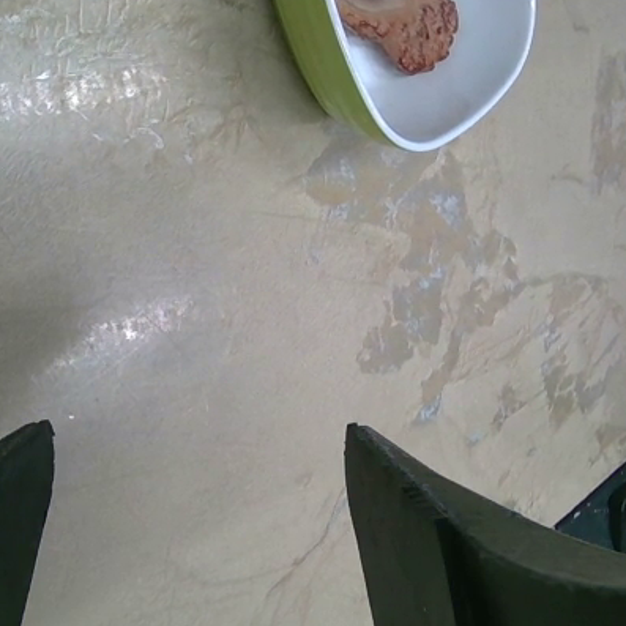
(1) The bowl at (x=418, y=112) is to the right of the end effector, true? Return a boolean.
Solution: true
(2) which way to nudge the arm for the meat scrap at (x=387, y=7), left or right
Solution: right
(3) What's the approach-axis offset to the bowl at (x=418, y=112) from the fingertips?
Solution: around 133 mm
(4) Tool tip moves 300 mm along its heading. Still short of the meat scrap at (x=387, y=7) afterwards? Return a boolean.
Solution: false
